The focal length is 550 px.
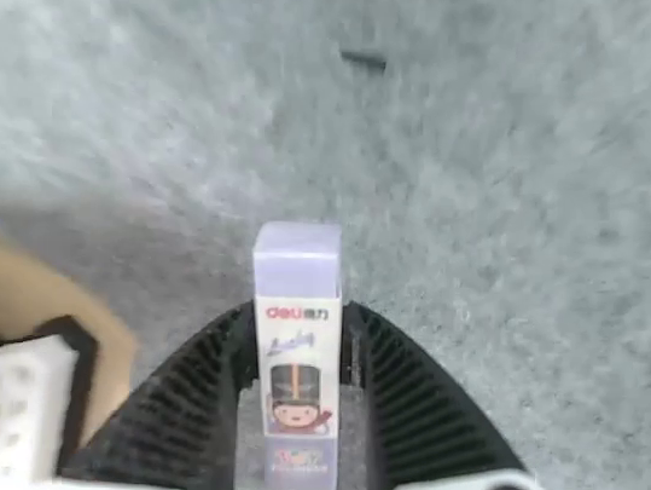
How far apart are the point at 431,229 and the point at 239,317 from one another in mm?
60

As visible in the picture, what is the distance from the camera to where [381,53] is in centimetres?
14.7

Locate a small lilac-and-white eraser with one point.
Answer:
(297, 267)

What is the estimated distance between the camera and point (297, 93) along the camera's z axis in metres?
0.15

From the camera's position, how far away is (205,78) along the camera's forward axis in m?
0.15

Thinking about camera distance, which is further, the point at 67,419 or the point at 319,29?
the point at 67,419

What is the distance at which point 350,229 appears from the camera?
0.515 ft

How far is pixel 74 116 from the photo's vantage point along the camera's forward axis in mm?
159

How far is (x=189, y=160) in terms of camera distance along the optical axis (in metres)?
0.16

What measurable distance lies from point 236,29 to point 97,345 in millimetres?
103

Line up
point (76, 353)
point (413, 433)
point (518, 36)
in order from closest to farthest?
point (413, 433) < point (518, 36) < point (76, 353)

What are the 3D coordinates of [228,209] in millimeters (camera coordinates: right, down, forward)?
(-28, -10, 159)

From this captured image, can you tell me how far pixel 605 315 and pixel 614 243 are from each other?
0.02m

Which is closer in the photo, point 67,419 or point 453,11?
point 453,11

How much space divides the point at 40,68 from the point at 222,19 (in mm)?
54

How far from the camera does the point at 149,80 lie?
15.5 cm

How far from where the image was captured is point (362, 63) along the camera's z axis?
0.487 ft

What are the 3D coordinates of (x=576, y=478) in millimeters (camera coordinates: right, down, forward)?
(76, 70, 164)
